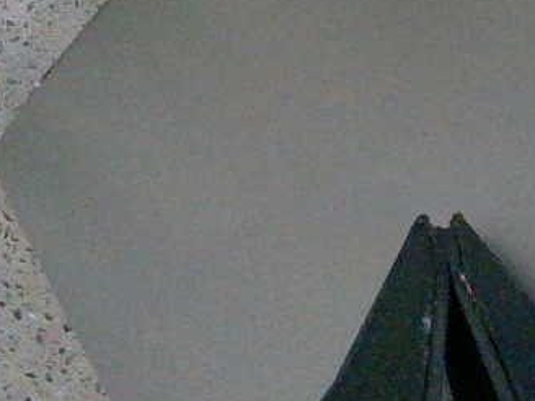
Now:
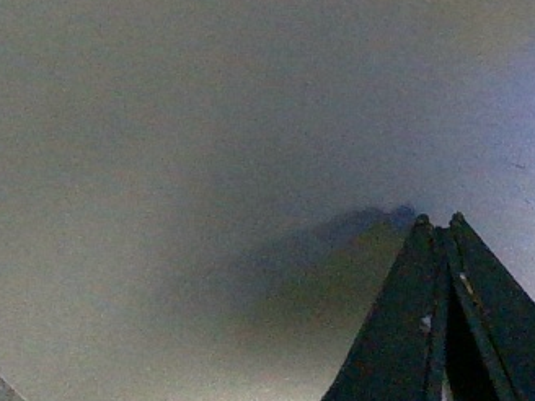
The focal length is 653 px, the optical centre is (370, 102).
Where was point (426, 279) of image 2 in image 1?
on the gripper
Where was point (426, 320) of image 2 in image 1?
on the gripper
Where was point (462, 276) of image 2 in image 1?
on the gripper
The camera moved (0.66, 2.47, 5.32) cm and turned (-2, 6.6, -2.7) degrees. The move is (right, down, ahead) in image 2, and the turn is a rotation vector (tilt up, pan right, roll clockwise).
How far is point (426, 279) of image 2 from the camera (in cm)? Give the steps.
Same point in image 1: it moves with the camera, so can't triangulate
Depth ≈ 8.1 cm
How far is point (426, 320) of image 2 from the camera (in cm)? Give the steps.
Same point in image 1: it moves with the camera, so can't triangulate
Depth ≈ 7.5 cm
